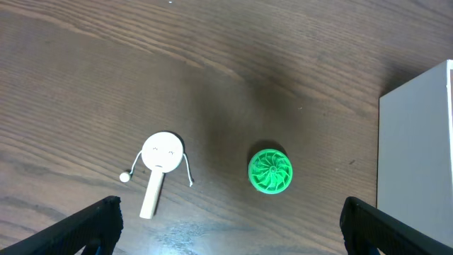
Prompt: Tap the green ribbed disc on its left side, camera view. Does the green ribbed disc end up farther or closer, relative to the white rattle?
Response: farther

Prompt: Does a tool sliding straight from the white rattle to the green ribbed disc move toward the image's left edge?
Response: no

